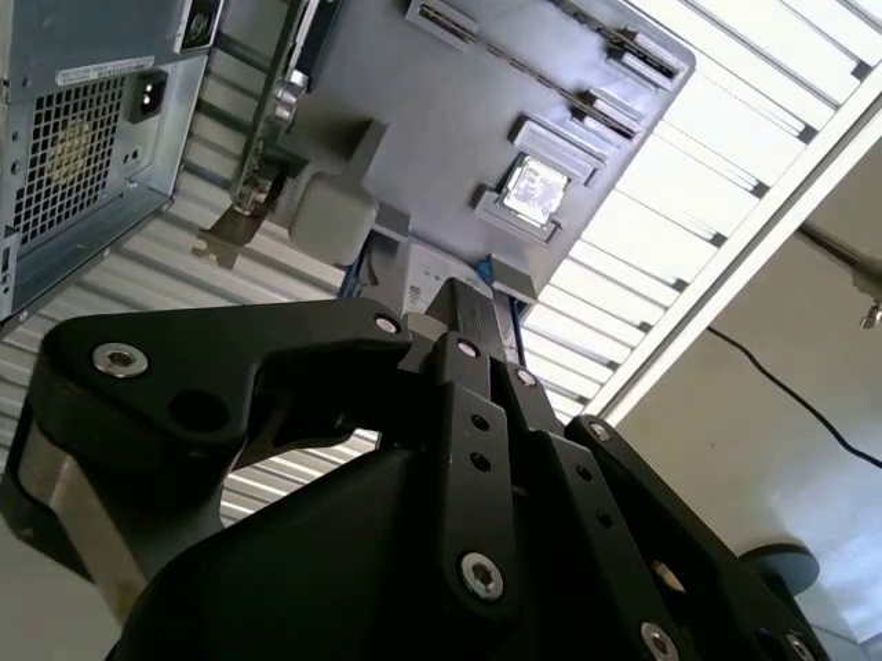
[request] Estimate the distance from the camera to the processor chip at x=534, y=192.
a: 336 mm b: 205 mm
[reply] a
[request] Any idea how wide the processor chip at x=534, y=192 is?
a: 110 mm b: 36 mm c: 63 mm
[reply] b
